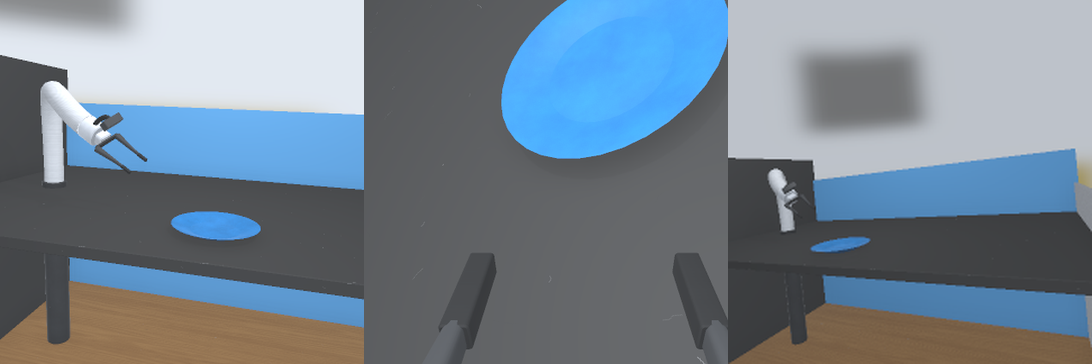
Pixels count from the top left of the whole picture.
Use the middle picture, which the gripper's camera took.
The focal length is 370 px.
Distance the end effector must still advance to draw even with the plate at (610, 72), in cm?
That'd be 28 cm.

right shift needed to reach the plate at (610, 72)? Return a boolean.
True

